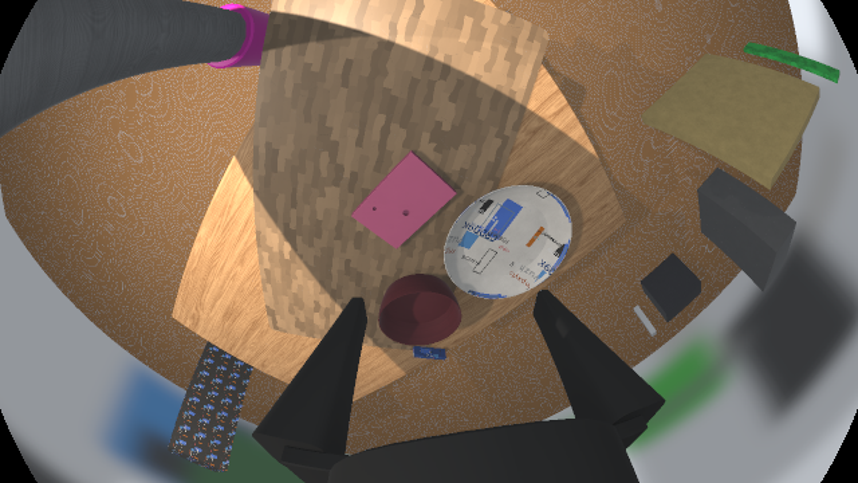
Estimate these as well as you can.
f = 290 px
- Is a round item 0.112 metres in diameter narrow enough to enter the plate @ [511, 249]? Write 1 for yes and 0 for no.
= 1
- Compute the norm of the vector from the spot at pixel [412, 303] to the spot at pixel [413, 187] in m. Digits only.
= 0.234
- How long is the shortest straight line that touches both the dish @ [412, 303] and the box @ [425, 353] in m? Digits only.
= 0.078
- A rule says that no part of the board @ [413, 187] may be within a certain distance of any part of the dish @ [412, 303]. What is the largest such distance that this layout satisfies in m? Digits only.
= 0.061
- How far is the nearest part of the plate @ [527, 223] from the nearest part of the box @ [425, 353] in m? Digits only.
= 0.197
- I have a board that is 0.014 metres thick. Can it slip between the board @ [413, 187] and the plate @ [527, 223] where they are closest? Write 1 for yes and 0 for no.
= 1
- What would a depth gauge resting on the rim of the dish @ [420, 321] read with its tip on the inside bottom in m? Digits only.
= 0.049
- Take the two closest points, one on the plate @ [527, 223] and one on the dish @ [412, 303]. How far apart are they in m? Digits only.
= 0.014
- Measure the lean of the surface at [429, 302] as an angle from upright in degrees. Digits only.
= 90
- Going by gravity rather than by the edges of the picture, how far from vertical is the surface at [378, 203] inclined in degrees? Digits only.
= 88
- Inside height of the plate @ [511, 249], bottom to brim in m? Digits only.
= 0.023
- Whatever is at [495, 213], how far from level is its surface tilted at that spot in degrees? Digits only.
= 1
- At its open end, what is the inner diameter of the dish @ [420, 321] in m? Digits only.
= 0.142
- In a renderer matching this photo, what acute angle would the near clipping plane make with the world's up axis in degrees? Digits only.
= 56
